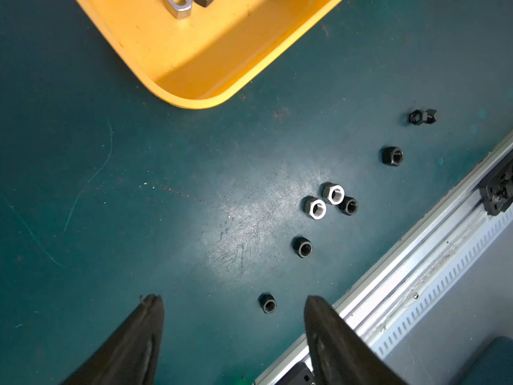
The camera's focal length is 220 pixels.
What is the Euclidean distance from the gripper fingertips to the rail at column 423, row 253, in cm? Format: JSON
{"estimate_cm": 41}
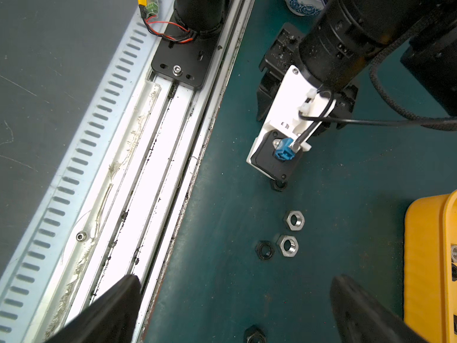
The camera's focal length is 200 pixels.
What is the Euclidean distance from the gripper fingertips to the black nut at column 264, row 250, in cm? Format: JSON
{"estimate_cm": 18}
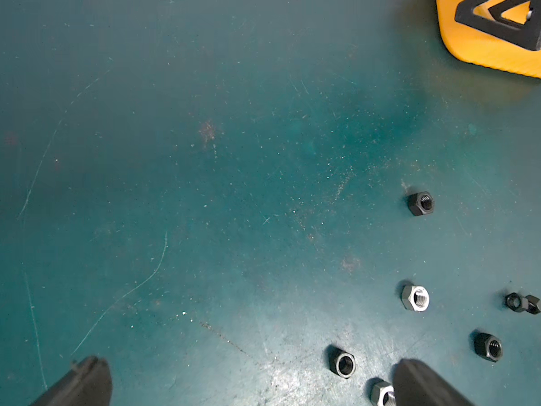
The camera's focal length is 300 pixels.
What is the Euclidean distance from the gripper fingertips to the silver nut at column 416, row 298, in cm? Format: JSON
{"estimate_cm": 29}
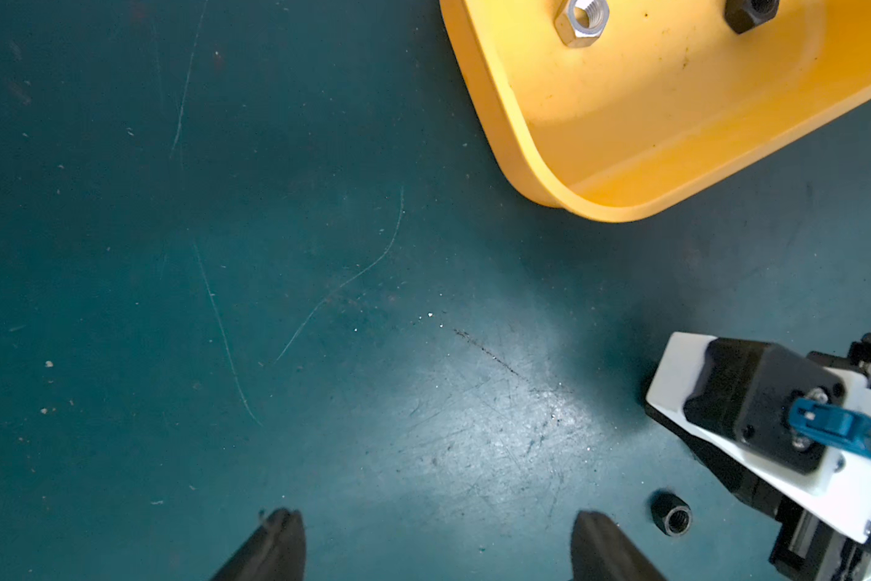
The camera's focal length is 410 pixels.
What is the Euclidean distance from the gripper fingertips to the silver nut, in cm? Format: JSON
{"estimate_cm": 25}
